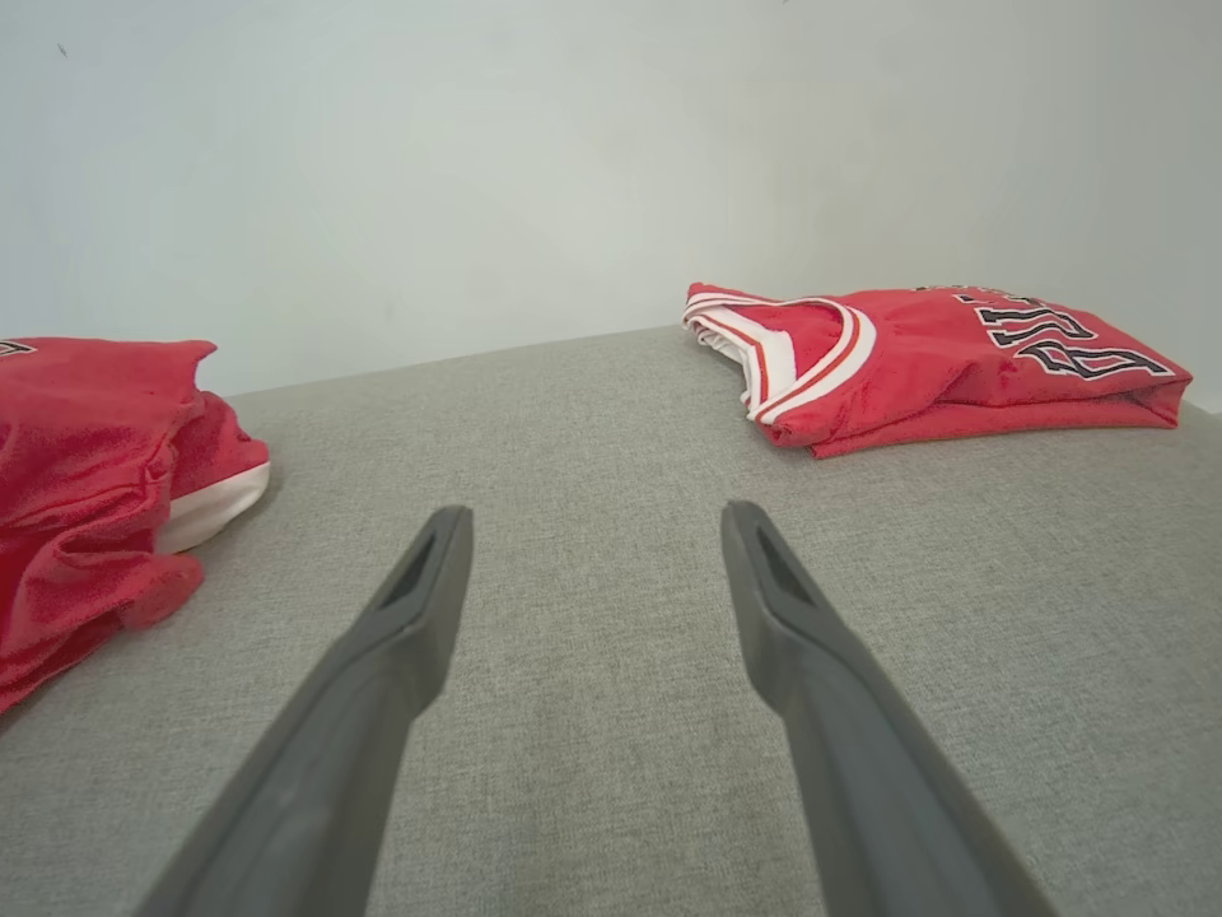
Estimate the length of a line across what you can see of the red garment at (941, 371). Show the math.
True size: about 20.6 cm
Edge pixels: (744, 370), (1187, 374)
Size in pixels = sqrt((1187 - 744)^2 + (374 - 370)^2) = 443 px
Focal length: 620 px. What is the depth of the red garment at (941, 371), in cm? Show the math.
Distance from the camera = focal length * true size / size in pixels = 620 * 20.6 / 443 = 28.8 cm
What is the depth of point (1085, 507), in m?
0.24
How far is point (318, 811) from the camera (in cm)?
5.6
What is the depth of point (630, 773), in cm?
17.4
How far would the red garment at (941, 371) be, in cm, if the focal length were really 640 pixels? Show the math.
Distance from the camera = focal length * true size / size in pixels = 640 * 20.6 / 443 = 29.8 cm
